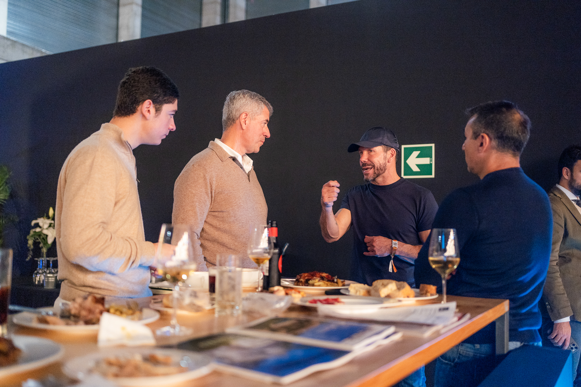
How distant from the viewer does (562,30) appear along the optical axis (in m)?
3.09

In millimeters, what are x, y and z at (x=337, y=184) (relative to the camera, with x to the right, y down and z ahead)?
(248, -47, 2451)

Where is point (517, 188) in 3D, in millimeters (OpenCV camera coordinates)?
(801, -16, 1654)

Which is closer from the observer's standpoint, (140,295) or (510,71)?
(140,295)

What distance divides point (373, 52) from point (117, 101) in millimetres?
2429

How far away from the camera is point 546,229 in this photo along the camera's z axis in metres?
1.66

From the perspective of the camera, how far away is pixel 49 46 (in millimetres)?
6301

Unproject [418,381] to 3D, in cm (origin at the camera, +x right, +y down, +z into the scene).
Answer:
(65, 95, 238)

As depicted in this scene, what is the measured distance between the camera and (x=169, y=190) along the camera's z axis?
4699 millimetres

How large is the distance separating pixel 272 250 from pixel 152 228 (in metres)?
3.44

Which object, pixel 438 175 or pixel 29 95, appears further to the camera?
pixel 29 95

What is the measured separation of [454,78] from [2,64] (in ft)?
17.8

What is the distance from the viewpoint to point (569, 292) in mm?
2961

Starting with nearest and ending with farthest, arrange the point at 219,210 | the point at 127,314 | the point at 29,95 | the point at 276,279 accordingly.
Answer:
the point at 127,314, the point at 276,279, the point at 219,210, the point at 29,95

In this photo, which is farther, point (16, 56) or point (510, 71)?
point (16, 56)

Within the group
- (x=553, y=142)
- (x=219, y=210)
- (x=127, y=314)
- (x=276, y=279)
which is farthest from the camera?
(x=553, y=142)

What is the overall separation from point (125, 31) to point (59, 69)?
4.16ft

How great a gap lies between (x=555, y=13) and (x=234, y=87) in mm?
2629

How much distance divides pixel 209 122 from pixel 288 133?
34.5 inches

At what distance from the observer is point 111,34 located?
6.50m

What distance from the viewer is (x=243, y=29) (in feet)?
14.4

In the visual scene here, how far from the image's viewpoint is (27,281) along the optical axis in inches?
195

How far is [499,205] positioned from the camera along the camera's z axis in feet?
5.30
